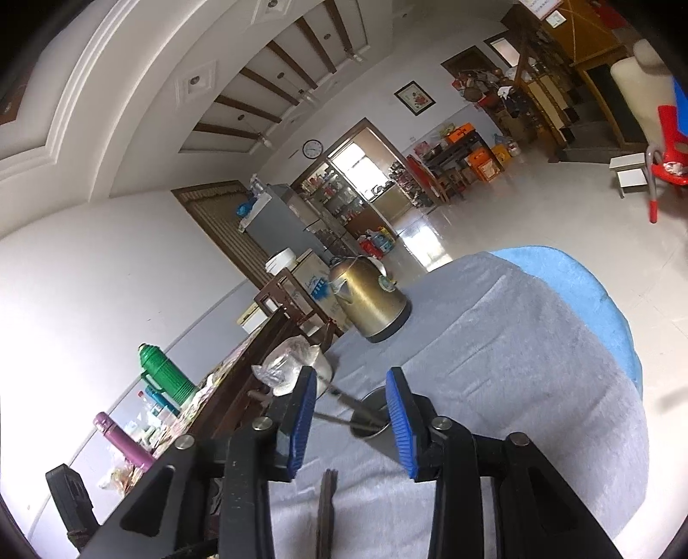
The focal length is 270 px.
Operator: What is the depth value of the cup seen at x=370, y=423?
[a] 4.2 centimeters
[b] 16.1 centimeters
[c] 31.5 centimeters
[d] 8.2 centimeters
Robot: c
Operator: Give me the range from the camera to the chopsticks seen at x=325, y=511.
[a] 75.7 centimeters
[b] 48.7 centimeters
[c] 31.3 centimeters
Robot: c
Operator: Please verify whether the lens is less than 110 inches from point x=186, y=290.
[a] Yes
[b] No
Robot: a
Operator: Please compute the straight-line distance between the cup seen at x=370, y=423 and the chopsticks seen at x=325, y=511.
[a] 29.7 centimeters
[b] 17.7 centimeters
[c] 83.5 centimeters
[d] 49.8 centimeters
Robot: b
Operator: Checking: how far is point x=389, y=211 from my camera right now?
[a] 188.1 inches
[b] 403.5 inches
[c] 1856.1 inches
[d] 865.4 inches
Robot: a
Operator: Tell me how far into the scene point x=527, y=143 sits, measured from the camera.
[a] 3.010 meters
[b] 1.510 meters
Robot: a
